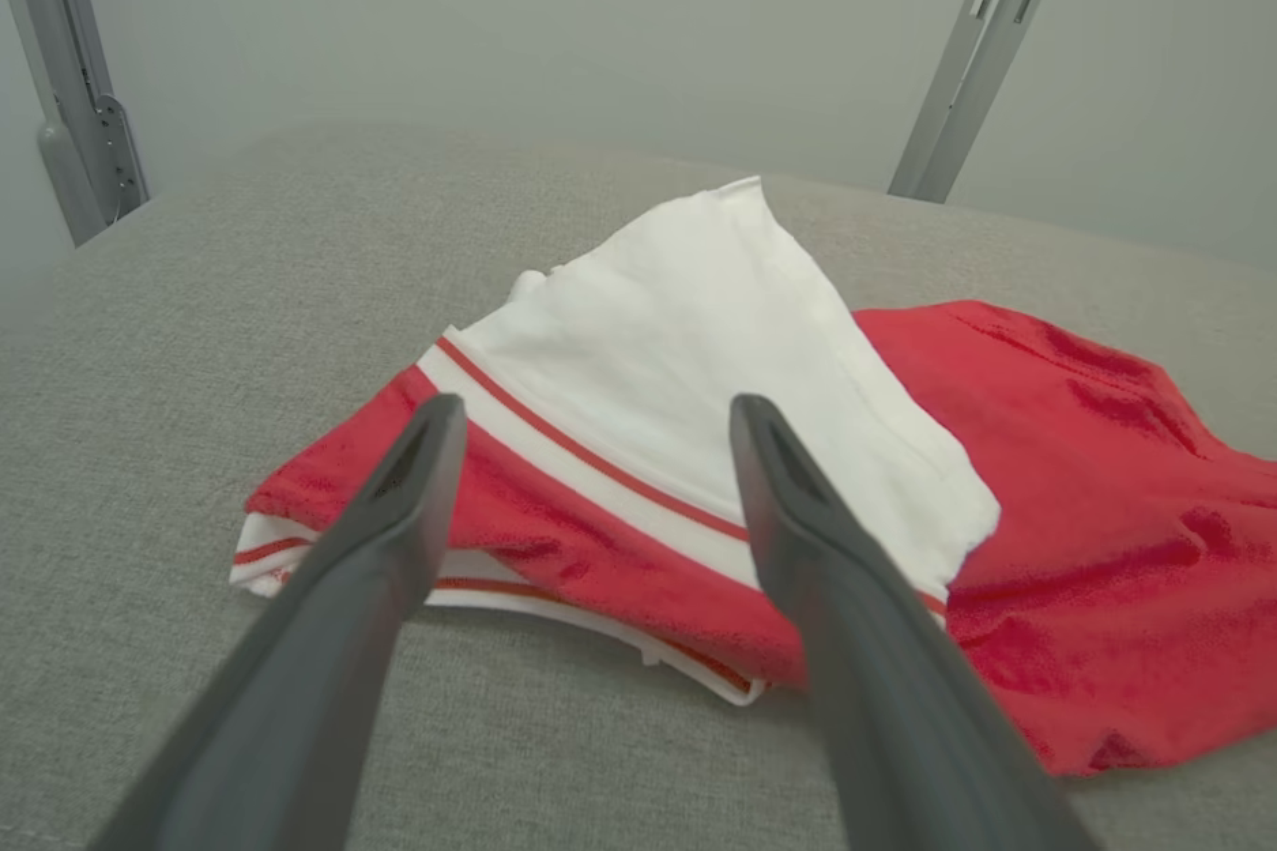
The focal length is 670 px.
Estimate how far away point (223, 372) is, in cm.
25.6
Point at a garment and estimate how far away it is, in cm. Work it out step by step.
Location: (693, 316)
Edge pixels: (456, 329), (743, 701)
Span in pixels = sqrt((743 - 456)^2 + (701 - 329)^2) = 470 px
Real span: about 13.7 cm
Depth = focal length * real span / span in pixels = 670 * 13.7 / 470 = 19.5 cm
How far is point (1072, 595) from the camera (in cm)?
20.0
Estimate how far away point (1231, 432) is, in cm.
28.7
